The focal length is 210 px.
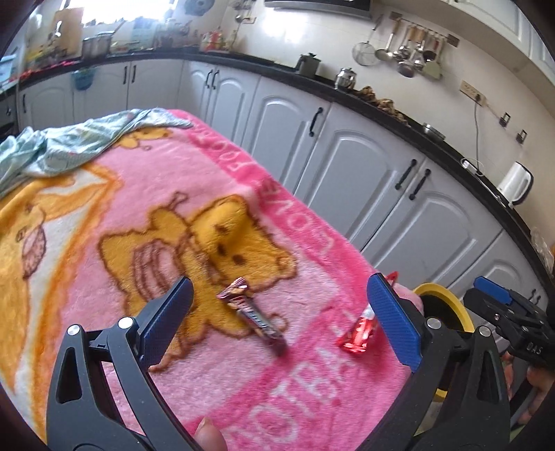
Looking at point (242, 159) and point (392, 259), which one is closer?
point (242, 159)

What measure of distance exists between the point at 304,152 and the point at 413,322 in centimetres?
86.4

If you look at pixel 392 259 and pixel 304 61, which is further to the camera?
pixel 304 61

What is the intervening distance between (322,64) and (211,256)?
1461mm

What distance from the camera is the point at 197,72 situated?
1.106 metres

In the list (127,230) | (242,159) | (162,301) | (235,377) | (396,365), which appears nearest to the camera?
(162,301)

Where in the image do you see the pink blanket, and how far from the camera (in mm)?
(173, 215), 248 mm

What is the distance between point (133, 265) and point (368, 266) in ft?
0.942

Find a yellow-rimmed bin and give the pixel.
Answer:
(447, 308)

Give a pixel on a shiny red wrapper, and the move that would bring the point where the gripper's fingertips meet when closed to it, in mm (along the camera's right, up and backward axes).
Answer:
[359,334], offset (85, -83, -56)

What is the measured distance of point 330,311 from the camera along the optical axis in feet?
0.714

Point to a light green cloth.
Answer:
(69,145)

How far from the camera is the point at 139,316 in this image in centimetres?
6.9

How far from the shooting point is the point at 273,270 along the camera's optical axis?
238 millimetres

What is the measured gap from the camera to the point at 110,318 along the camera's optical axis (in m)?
0.132

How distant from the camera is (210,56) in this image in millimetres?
976

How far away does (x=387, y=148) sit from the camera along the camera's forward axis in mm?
636

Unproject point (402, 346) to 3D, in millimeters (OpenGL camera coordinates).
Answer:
(52, -53, -67)

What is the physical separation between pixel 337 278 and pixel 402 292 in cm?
12.1

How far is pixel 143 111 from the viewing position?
46.9cm

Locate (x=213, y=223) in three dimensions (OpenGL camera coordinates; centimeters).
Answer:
(-7.6, -0.3, -24.8)
